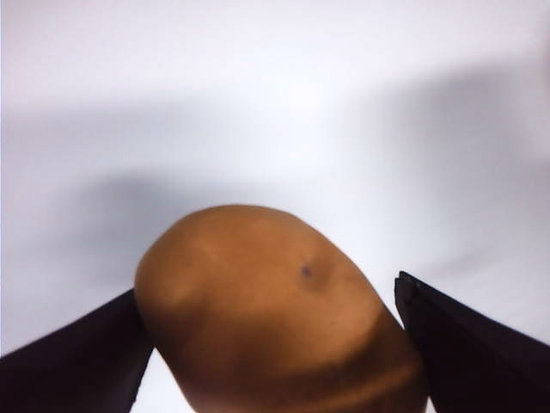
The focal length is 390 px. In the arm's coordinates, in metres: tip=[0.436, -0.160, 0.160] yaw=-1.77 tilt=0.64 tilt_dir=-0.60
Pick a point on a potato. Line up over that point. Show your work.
Potato: at (275, 313)
Where the gripper would land: (281, 285)
Offset right in the image ≈ -0.012 m
Offset up in the image ≈ -0.007 m
Image right, in the arm's axes = (cos(yaw), sin(yaw)) = (cos(-1.77), sin(-1.77)) = (-0.198, -0.980)
Image up, in the arm's axes = (-sin(yaw), cos(yaw)) = (0.980, -0.198)
Move = offset right × image right + offset up × image up = -0.012 × (-0.198, -0.980) + (-0.007) × (0.980, -0.198) = (-0.004, 0.013) m
Target = tip + move = (0.436, -0.160) + (-0.004, 0.013) = (0.432, -0.147) m
Length of the move = √((-0.004)² + 0.013²) = 0.014 m
Lined up before the move (within 0.02 m)? 0.014 < 0.02, so yes
